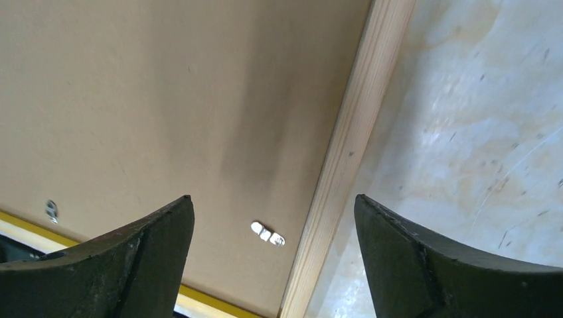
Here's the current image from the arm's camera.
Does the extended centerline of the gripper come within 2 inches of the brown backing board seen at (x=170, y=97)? no
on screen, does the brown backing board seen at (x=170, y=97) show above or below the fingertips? above
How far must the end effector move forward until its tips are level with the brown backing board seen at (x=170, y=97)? 0.058 meters
